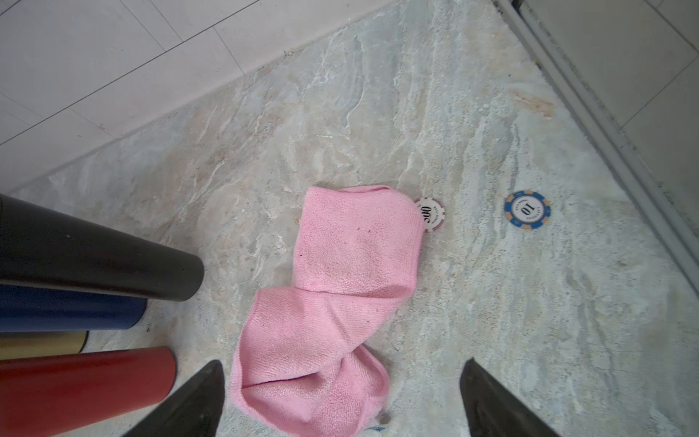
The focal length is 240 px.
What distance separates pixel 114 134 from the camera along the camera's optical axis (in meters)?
0.512

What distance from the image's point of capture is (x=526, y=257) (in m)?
0.249

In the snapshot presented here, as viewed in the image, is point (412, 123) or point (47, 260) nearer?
point (47, 260)

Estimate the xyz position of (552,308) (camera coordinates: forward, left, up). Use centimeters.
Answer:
(23.0, -20.2, -6.7)

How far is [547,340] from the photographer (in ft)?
0.735

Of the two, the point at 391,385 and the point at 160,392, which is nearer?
the point at 391,385

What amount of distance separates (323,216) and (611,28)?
12.55 inches

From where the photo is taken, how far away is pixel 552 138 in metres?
0.278

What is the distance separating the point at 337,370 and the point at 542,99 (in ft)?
1.243

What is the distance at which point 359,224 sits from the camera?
304mm

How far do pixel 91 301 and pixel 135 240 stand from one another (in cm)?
11.4

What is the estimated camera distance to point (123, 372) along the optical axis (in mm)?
273

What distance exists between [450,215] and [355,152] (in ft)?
0.497

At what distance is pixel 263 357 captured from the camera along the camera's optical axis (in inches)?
10.91

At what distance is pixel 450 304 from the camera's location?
0.840ft

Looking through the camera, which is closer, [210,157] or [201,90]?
[210,157]

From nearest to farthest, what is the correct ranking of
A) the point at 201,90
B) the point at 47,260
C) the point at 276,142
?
the point at 47,260, the point at 276,142, the point at 201,90

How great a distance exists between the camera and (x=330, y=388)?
0.264 metres

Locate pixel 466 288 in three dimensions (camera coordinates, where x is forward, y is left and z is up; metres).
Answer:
(0.256, -0.134, -0.055)

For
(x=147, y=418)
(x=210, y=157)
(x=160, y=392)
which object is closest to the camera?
(x=147, y=418)

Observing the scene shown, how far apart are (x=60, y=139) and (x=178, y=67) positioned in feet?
0.964

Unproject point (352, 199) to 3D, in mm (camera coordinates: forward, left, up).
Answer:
(318, -19, 38)

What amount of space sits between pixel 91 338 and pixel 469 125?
2.091 feet
